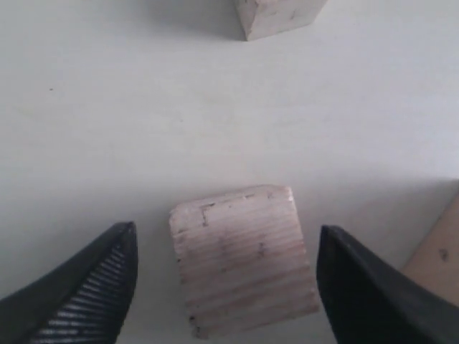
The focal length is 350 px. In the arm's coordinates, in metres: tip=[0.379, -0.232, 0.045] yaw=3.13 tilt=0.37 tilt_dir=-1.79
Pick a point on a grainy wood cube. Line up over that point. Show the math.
Grainy wood cube: pixel (244, 258)
Going straight down, the gripper lands at: (228, 237)
Gap right in the picture ~ 0.006 m
Gap up in the picture ~ -0.008 m
Picture right, in the arm's axes = (cos(yaw), sin(yaw)) = (cos(3.13), sin(3.13)) = (-1.000, 0.012)
Picture up, in the arm's axes = (-sin(yaw), cos(yaw)) = (-0.012, -1.000)
Move = gap right * picture right + gap up * picture up = 0.006 * (-1.000, 0.012) + (-0.008) * (-0.012, -1.000) = (-0.006, 0.008) m
Target = tip + move = (0.379, -0.232) + (-0.006, 0.008) = (0.373, -0.224) m
Distance to move = sqrt((-0.006)**2 + 0.008**2) = 0.010 m
Already lined up (within 0.02 m)? 0.010 < 0.02, so yes
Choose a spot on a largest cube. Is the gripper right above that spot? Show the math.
Largest cube: pixel (279, 14)
Going straight down, the gripper lands at: (228, 237)
Gap right in the picture ~ 0.026 m
Gap up in the picture ~ 0.100 m
Picture right, in the arm's axes = (cos(yaw), sin(yaw)) = (cos(3.13), sin(3.13)) = (-1.000, 0.012)
Picture up, in the arm's axes = (-sin(yaw), cos(yaw)) = (-0.012, -1.000)
Move = gap right * picture right + gap up * picture up = 0.026 * (-1.000, 0.012) + 0.100 * (-0.012, -1.000) = (-0.027, -0.100) m
Target = tip + move = (0.379, -0.232) + (-0.027, -0.100) = (0.352, -0.332) m
Distance to move = sqrt((-0.027)**2 + (-0.100)**2) = 0.104 m
Lined up (within 0.02 m)? 0.104 >= 0.02, so no
